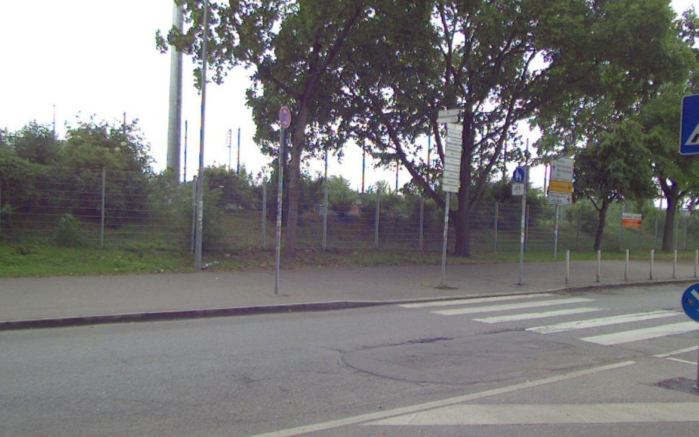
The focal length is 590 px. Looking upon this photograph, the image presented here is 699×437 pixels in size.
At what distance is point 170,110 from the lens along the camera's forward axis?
2429 cm

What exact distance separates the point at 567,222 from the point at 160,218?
27.1m

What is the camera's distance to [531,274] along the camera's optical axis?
17645mm

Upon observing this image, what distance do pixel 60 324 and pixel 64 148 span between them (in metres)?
11.0

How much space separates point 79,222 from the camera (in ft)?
54.2

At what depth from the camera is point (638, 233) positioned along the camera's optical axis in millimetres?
40991

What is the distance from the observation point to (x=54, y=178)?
651 inches

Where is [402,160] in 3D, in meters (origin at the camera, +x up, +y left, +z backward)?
(2.23, -2.09, -23.89)

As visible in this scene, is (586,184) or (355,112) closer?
(355,112)

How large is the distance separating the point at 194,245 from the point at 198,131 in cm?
288

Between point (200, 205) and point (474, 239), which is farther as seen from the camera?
point (474, 239)

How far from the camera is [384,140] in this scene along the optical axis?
88.1 feet

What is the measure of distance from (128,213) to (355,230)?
8957 mm

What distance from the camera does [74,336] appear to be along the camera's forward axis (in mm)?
7383

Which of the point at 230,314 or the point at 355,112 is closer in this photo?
the point at 230,314

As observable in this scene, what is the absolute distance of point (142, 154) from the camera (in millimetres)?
18793

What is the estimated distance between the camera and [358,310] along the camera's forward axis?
1067cm

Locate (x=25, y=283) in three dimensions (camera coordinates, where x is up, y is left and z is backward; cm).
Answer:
(-122, 629, -1104)

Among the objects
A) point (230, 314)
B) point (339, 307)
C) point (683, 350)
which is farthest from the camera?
point (339, 307)

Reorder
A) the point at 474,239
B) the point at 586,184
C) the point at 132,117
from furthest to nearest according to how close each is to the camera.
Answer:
the point at 586,184 → the point at 474,239 → the point at 132,117

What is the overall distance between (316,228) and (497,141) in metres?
7.91

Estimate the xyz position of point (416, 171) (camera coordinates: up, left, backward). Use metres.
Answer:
(2.06, -3.00, -26.87)

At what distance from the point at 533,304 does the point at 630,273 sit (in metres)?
9.22
